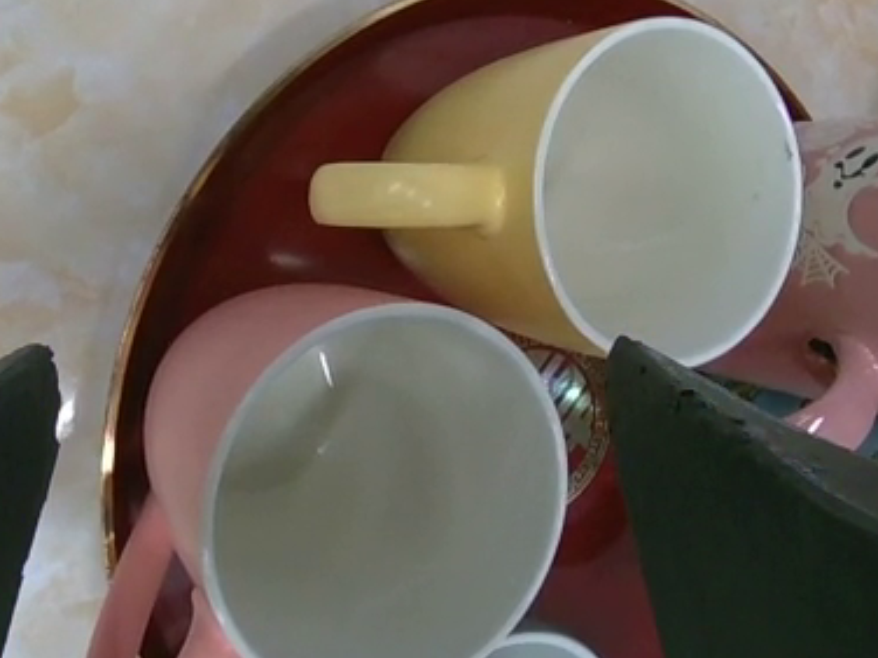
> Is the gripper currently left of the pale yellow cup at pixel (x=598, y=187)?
yes
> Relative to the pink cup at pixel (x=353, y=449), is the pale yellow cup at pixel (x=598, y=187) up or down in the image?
up
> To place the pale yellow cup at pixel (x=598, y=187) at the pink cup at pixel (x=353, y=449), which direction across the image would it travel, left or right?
left
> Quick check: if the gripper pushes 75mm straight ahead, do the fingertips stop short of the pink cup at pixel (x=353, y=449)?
no
